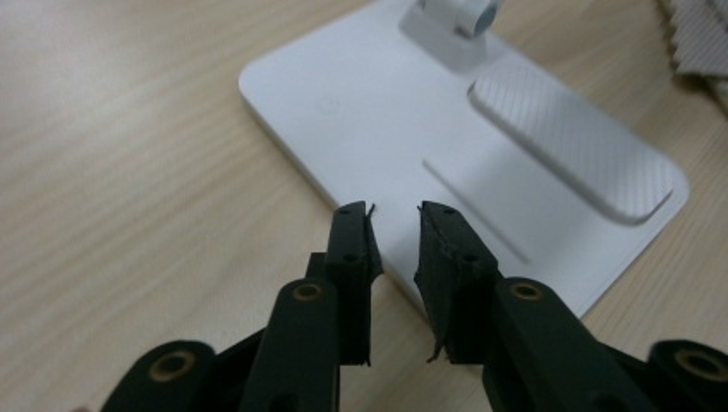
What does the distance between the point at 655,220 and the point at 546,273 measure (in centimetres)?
5.7

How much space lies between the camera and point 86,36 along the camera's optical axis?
196 millimetres

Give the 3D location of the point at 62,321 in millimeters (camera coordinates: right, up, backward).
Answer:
(-103, -40, -127)

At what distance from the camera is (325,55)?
0.593 feet

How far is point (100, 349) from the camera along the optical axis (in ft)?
0.41

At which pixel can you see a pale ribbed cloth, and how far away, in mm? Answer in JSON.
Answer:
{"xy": [704, 43], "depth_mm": 207}

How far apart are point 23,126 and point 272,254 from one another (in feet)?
0.43

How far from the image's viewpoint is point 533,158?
15.6cm

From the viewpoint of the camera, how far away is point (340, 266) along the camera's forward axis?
7.2cm

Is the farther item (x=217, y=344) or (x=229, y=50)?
(x=229, y=50)

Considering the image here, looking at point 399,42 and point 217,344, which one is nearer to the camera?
point 217,344

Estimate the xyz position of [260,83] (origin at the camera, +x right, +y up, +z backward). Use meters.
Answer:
(-0.048, 0.057, -0.172)

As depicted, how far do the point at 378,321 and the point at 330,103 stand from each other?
9.5 cm

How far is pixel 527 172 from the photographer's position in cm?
15.3

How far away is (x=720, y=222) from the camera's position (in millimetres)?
166

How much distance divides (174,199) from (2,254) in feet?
0.20

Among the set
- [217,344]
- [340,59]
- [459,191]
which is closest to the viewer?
[217,344]

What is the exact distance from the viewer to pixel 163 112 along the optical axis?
174 millimetres
